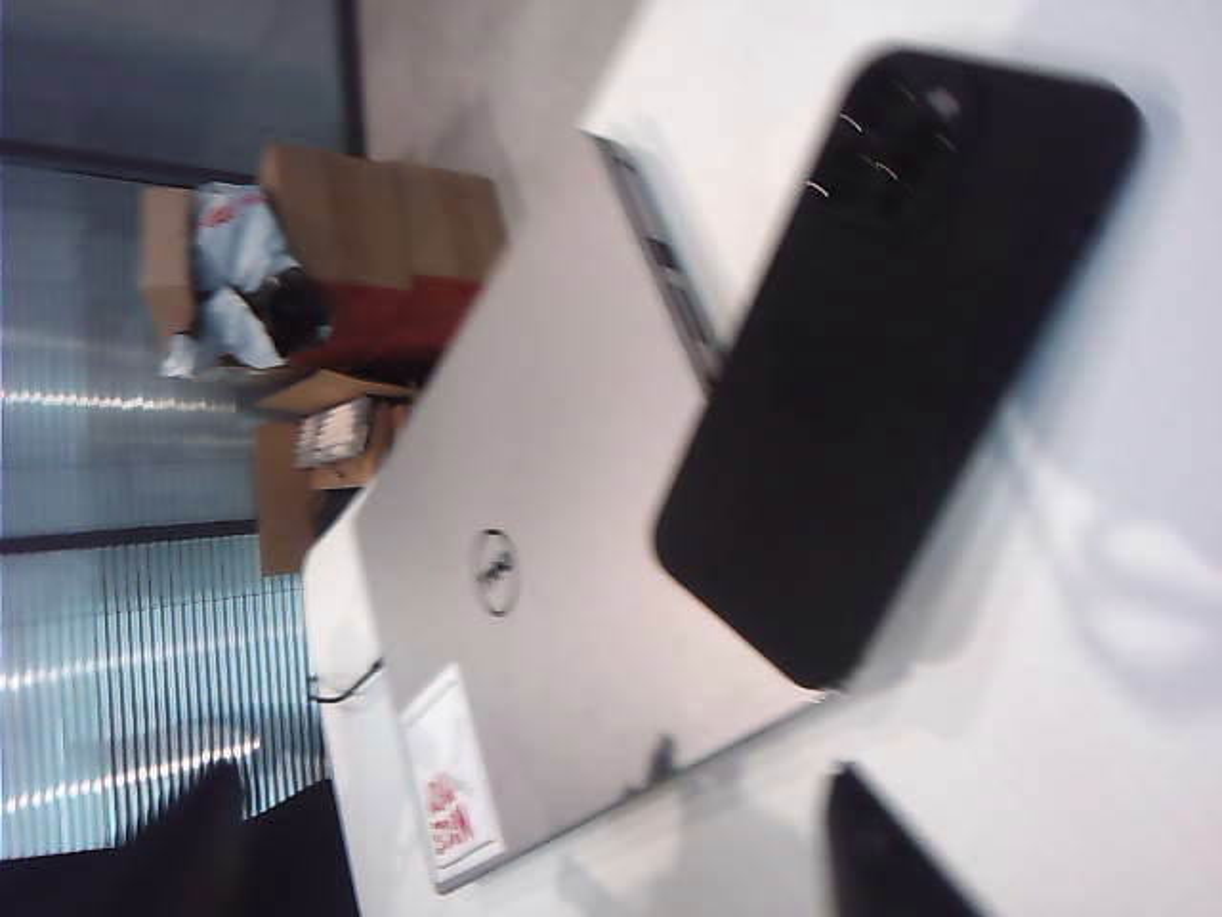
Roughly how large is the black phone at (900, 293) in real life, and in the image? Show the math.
Actual size: about 16.0 cm
Opposite edges: (728, 619), (1019, 69)
Size in the image = sqrt((1019 - 728)^2 + (619 - 69)^2) = 622 px
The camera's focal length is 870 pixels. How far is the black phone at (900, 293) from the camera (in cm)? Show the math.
Depth = focal length * actual size / size in the image = 870 * 16.0 / 622 = 22.4 cm
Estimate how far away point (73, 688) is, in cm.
195.3
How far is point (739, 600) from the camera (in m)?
0.253
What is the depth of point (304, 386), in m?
1.934
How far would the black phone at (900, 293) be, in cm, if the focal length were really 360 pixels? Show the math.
Depth = focal length * actual size / size in the image = 360 * 16.0 / 622 = 9.3 cm
